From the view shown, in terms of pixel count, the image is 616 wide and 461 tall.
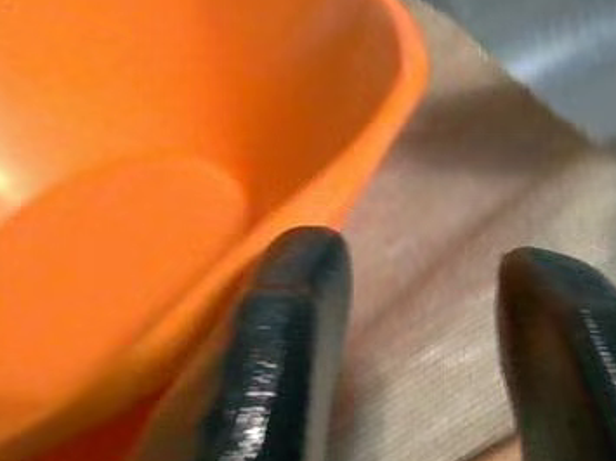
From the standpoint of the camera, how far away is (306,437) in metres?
0.063

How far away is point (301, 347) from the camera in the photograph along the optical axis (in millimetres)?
70

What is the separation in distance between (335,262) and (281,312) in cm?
2.1

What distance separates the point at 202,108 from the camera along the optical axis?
0.229 meters

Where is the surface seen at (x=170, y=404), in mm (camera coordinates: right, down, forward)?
(-13, 16, 67)

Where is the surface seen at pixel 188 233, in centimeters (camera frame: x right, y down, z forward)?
(-3.4, 0.1, 20.7)

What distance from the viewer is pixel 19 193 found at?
0.234 meters

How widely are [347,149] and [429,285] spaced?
6.3 cm

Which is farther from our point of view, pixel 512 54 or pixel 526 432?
pixel 512 54

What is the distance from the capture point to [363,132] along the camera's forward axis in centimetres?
12.1

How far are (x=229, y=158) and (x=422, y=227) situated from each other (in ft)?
0.223

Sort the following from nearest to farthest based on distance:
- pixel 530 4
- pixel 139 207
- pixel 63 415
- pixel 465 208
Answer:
1. pixel 63 415
2. pixel 465 208
3. pixel 139 207
4. pixel 530 4

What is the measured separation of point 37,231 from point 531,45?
382mm

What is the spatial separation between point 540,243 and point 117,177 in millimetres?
134

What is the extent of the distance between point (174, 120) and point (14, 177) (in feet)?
0.179

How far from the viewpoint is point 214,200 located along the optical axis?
0.214m

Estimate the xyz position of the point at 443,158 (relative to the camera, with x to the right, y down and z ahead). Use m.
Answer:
(0.040, -0.021, 0.203)

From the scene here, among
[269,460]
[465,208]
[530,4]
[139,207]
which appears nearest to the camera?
[269,460]

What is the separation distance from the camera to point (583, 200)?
17.7 cm

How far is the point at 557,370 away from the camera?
0.074 m

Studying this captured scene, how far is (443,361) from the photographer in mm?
156

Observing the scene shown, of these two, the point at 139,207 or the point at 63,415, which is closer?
the point at 63,415

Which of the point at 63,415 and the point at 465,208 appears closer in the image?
the point at 63,415
